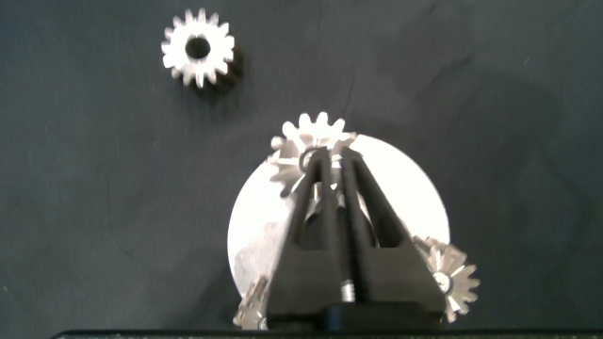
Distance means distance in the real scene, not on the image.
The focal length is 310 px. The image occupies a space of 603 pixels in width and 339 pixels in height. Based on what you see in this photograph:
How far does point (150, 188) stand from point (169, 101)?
6.0 centimetres

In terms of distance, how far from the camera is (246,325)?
16.1cm

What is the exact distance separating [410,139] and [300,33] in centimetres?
10.0

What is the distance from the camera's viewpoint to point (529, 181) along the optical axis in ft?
0.642

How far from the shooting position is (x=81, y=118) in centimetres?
20.5

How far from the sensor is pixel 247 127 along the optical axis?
0.660ft

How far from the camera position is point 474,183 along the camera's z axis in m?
0.197

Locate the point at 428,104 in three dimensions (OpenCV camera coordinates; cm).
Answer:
(7.9, -4.3, 19.7)

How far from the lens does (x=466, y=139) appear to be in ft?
0.644

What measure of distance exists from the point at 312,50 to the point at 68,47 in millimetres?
165

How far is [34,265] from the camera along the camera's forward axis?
8.19 inches

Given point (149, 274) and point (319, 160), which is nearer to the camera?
point (319, 160)

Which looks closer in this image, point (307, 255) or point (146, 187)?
point (307, 255)

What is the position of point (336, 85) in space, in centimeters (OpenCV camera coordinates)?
(2.0, -5.5, 19.9)

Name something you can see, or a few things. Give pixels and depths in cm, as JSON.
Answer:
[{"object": "larger gear", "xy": [316, 132], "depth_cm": 15.7}]

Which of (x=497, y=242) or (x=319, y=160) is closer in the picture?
(x=319, y=160)

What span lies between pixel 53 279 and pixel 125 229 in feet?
0.203

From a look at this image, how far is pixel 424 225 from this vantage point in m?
0.184
